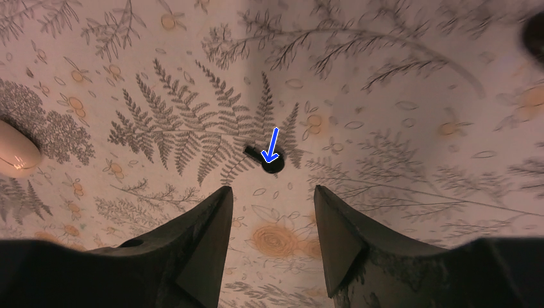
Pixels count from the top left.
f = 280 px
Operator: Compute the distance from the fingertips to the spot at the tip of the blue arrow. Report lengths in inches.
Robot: 1.7 inches
